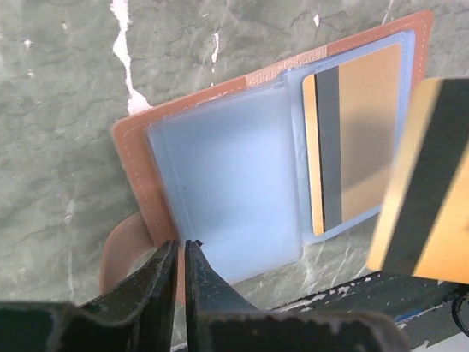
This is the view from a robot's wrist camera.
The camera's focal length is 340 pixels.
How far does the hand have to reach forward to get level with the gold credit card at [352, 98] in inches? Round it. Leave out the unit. 2
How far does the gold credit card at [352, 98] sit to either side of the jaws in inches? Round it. right 3
